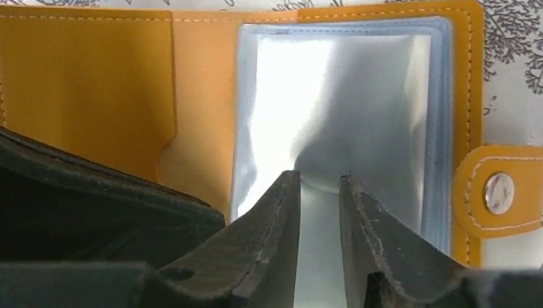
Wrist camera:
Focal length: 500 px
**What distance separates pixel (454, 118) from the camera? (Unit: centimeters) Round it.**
Around 14cm.

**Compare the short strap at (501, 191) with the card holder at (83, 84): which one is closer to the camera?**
The short strap.

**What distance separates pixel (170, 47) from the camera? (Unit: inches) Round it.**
Around 7in.

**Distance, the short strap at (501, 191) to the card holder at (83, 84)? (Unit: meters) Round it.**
Around 0.14m.

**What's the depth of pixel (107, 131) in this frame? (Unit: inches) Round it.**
Around 7in.

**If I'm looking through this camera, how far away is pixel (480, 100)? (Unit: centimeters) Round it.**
Around 14cm.

